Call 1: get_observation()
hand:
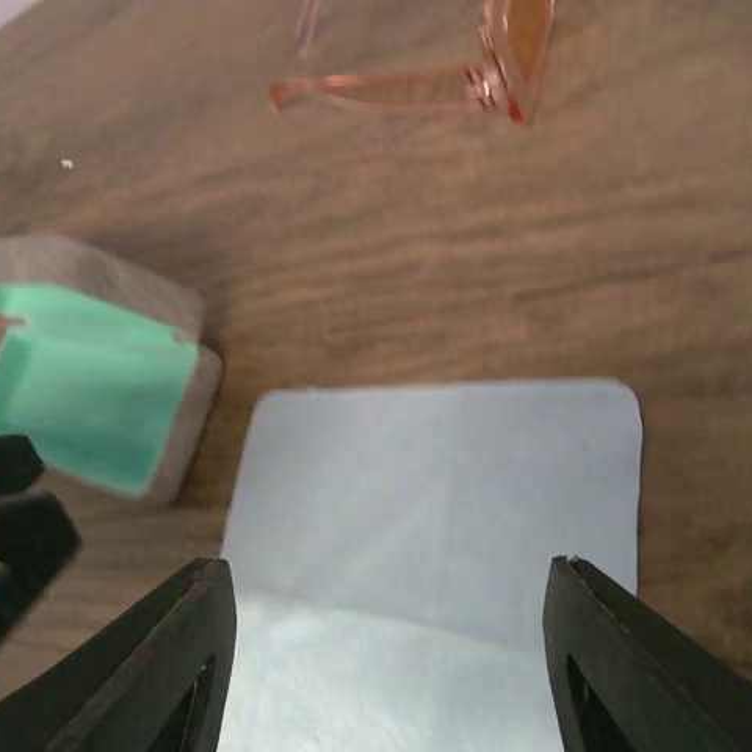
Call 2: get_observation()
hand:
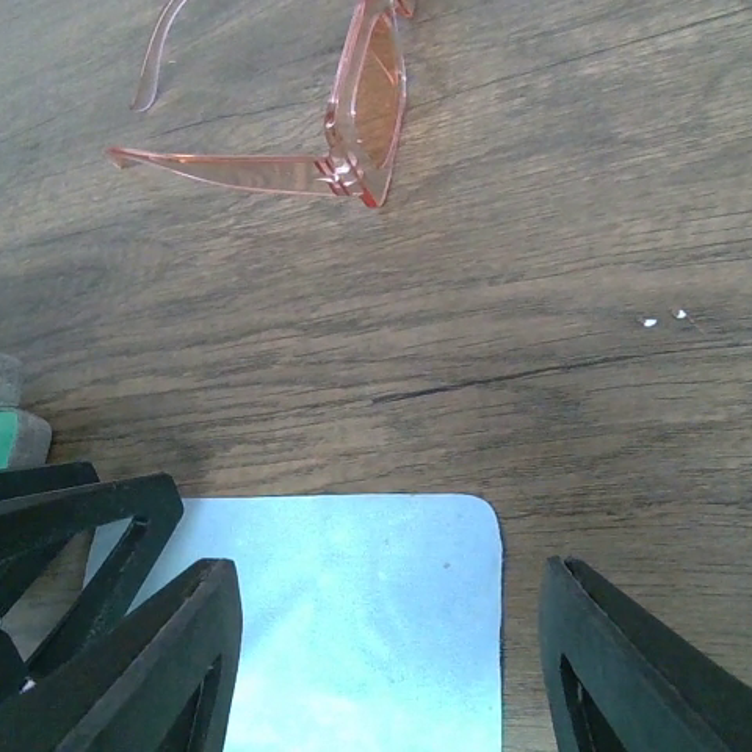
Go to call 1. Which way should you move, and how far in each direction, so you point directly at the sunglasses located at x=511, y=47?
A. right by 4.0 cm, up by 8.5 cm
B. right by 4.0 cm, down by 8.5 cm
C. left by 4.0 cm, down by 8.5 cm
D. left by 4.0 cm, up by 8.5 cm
A. right by 4.0 cm, up by 8.5 cm
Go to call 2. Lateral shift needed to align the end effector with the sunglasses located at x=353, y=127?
left by 1.1 cm
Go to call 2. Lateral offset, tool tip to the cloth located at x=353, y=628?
left by 0.9 cm
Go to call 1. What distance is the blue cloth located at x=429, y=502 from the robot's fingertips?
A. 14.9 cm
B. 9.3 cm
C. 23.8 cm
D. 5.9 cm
B. 9.3 cm
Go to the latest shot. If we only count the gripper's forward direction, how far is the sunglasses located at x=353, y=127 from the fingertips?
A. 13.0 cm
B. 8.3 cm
A. 13.0 cm
